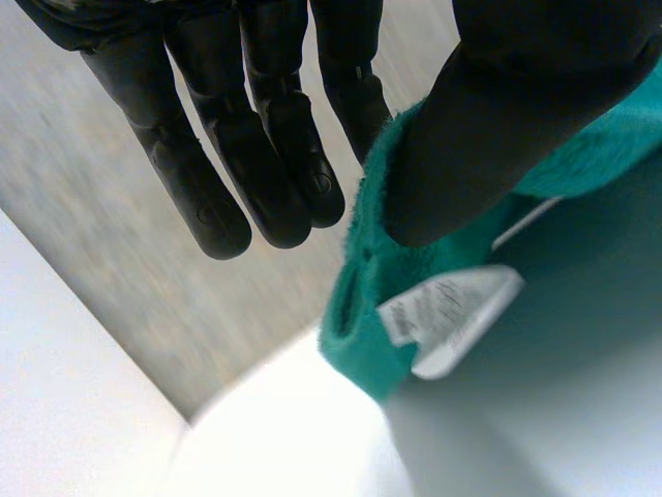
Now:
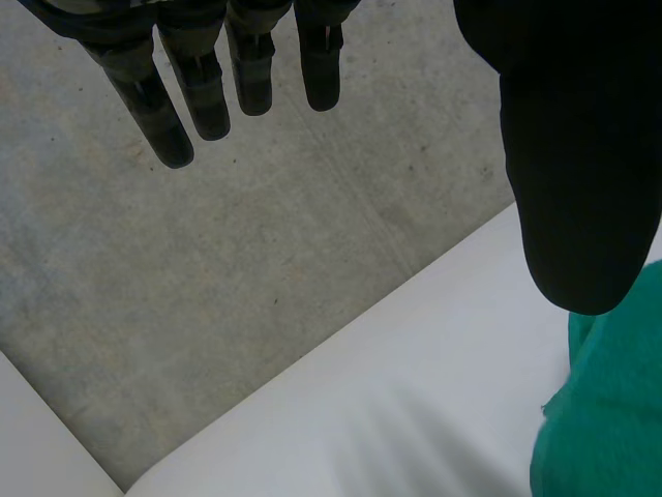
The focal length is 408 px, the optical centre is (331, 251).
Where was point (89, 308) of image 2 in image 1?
[147, 242]
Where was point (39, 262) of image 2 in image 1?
[96, 196]
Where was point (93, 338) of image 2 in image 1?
[152, 272]
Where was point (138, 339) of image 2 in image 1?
[196, 273]
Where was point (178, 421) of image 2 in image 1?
[238, 356]
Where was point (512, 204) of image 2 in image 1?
hidden
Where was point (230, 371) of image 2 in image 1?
[288, 305]
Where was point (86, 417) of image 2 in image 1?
[149, 351]
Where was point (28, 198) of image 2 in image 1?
[82, 129]
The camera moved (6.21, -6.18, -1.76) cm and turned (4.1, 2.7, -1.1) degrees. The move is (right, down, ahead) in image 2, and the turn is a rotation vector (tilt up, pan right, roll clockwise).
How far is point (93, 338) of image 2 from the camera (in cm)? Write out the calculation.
Match in image 1: (152, 272)
Lens distortion: small
Without the rotation = (152, 272) rotated by (-4.1, -2.7, 1.1) degrees = (127, 298)
Parallax in y = 298 - 338 = -40 px
Pixels from centre = 298 - 251 = 47 px
Depth = (focal length * move down - pixels from centre * move ahead) / parallax = (408 * (-6.18) - 47 * (-1.76)) / (-40) = (-2521.44 - (-82.72)) / (-40) = -2438.72 / (-40) = 61.0 cm
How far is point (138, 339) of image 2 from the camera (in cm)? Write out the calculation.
Match in image 1: (196, 273)
Lens distortion: small
Without the rotation = (196, 273) rotated by (-4.1, -2.7, 1.1) degrees = (173, 300)
Parallax in y = 300 - 339 = -39 px
Pixels from centre = 300 - 251 = 49 px
Depth = (focal length * move down - pixels from centre * move ahead) / parallax = (408 * (-6.18) - 49 * (-1.76)) / (-39) = (-2521.44 - (-86.24)) / (-39) = -2435.2 / (-39) = 62.4 cm
